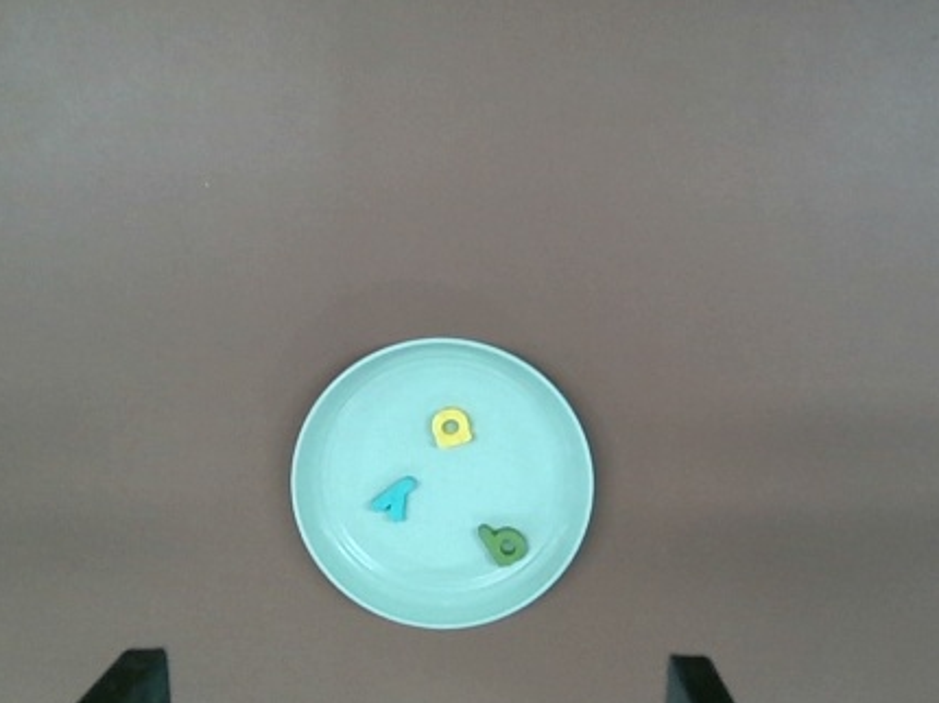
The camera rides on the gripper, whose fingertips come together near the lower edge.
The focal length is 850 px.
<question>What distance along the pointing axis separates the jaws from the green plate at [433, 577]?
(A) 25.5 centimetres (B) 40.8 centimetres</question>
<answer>B</answer>
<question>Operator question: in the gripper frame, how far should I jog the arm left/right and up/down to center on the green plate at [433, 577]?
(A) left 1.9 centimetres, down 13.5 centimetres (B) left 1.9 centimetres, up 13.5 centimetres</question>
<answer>A</answer>
